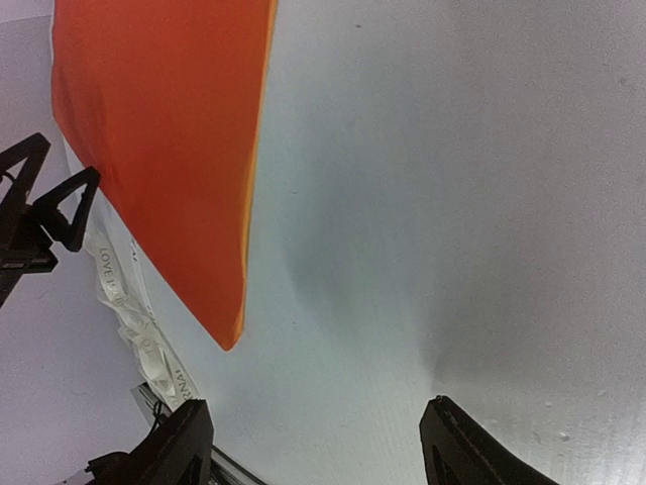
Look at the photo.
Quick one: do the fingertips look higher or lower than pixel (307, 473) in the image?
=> higher
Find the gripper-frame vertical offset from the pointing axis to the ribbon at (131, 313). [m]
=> down by 0.131 metres
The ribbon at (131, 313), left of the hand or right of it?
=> left
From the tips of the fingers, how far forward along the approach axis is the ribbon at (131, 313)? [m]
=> 0.207 metres
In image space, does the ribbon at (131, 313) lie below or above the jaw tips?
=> above
